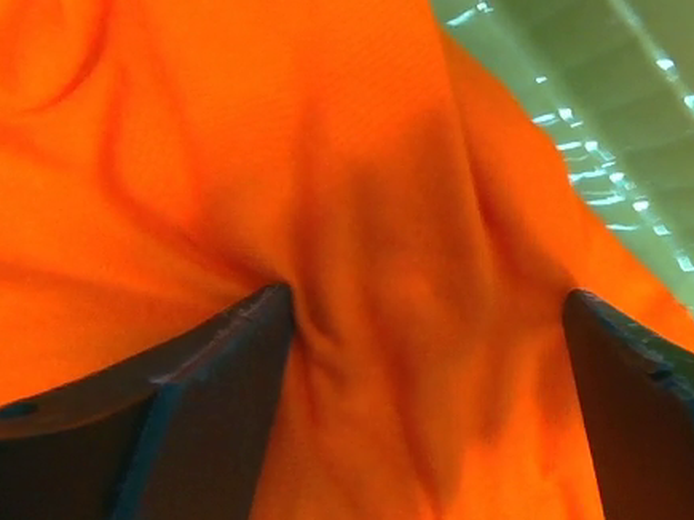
fingertip-to-orange cloth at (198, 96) lateral offset	left by 48 mm
lens-to-orange cloth distance	132 mm
